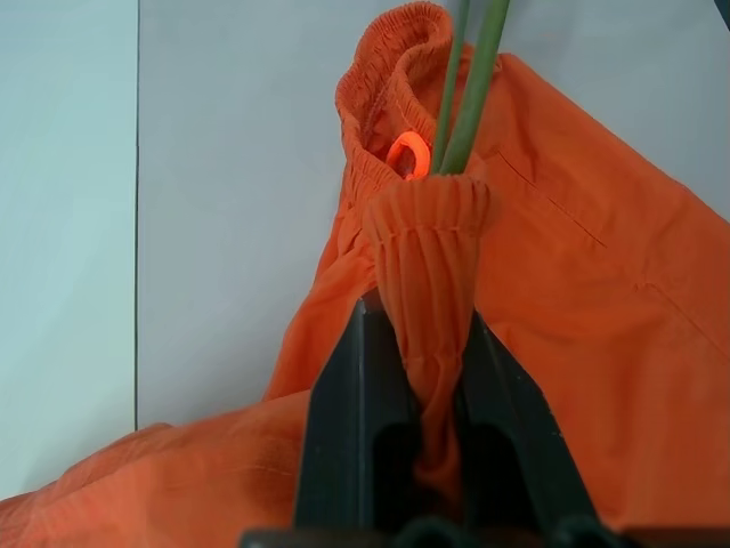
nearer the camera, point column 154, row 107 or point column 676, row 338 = Point column 676, row 338
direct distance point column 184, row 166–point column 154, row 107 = 6 centimeters
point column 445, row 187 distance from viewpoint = 6 centimeters
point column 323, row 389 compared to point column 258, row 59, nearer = Point column 323, row 389
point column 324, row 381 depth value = 7 centimeters
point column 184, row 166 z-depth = 31 centimeters
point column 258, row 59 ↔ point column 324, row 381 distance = 32 centimeters
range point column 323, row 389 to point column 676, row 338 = 19 centimeters
